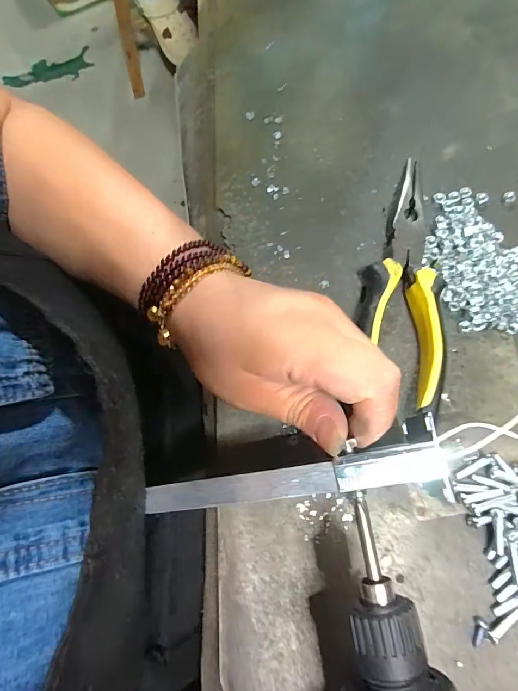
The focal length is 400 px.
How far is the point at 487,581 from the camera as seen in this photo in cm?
22.4

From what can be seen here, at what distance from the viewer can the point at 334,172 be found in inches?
11.76

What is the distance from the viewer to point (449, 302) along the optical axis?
0.267 metres

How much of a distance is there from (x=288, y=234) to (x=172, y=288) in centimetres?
11.7

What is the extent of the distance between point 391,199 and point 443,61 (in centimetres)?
13.3

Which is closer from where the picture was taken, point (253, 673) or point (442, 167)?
point (253, 673)

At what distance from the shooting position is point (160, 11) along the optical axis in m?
1.040

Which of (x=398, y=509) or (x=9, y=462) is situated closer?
(x=9, y=462)

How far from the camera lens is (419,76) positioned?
1.041 feet

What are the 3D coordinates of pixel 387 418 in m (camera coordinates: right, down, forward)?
(0.052, 0.030, 0.163)

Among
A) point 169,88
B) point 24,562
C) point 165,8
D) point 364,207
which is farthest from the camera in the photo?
point 169,88

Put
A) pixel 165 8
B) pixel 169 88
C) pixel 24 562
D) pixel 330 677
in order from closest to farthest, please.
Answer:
pixel 24 562, pixel 330 677, pixel 165 8, pixel 169 88

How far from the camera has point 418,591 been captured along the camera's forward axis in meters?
0.223

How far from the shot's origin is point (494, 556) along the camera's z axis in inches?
8.82

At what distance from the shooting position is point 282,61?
32.9cm

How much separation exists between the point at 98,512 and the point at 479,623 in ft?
0.686

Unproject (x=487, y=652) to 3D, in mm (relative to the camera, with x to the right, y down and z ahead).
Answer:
(122, 164, 215)

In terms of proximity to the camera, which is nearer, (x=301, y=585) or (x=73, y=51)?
(x=301, y=585)

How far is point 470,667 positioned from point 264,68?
0.427 m

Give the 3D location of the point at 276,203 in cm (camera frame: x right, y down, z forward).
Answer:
(1.3, -10.4, 29.5)

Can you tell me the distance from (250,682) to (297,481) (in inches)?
4.97

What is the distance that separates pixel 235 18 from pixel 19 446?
1.232 feet

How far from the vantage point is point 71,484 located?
0.172m
